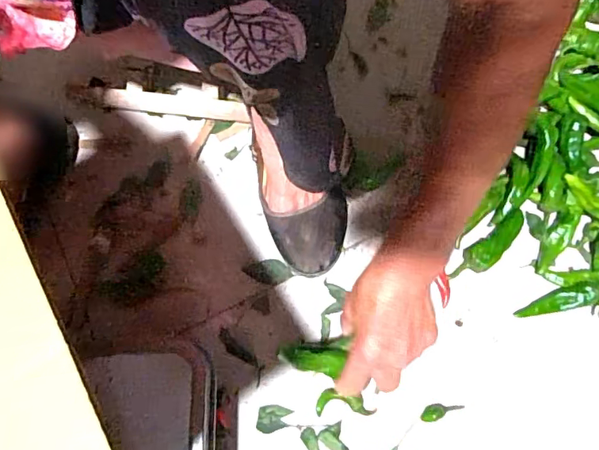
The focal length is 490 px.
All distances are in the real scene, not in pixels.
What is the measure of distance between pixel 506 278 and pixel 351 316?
21.3 cm

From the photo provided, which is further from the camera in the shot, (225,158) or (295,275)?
(225,158)

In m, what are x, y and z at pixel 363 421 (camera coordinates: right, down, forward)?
(0.064, 0.196, 0.493)

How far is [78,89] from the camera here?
616 mm

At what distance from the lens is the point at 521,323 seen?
0.53 m

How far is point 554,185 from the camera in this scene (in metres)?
0.53

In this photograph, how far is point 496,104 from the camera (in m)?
0.33

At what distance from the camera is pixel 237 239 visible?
0.56 m

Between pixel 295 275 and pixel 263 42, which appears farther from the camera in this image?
pixel 295 275

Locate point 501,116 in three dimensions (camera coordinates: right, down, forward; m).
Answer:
(0.137, -0.073, 0.332)

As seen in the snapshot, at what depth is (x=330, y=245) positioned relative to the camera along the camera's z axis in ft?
1.74

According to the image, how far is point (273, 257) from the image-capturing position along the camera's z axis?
55.2cm

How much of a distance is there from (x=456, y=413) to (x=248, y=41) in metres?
0.44

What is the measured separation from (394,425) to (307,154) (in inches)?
11.67

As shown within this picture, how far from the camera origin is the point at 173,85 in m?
0.64

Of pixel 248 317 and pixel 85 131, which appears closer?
pixel 248 317

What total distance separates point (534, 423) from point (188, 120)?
51.6 cm

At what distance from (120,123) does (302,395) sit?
397 mm

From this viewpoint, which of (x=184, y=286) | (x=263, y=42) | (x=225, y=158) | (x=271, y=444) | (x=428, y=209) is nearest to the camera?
(x=263, y=42)

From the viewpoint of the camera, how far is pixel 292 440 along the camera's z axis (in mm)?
487

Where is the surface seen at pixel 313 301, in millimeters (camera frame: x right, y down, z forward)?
(15, 83, 536)

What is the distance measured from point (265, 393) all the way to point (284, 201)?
0.652 ft

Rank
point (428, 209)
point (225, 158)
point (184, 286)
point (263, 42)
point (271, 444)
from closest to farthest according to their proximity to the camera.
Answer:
1. point (263, 42)
2. point (428, 209)
3. point (271, 444)
4. point (184, 286)
5. point (225, 158)
